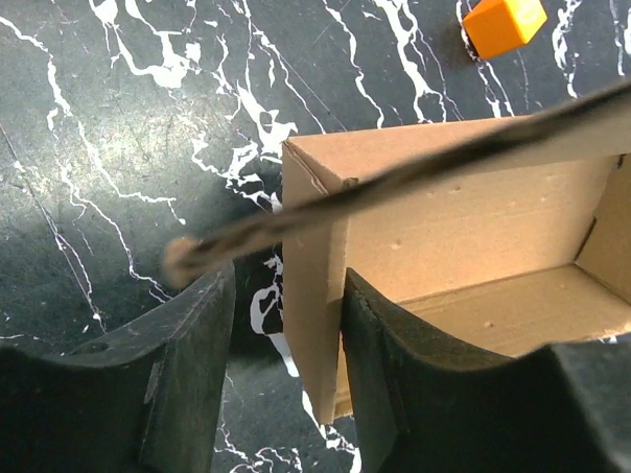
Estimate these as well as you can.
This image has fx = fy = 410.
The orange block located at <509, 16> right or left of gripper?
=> Right.
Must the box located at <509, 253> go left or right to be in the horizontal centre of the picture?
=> Left.
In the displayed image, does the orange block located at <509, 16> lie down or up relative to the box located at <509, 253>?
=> Up.
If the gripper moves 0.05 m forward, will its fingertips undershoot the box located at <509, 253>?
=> Nope.
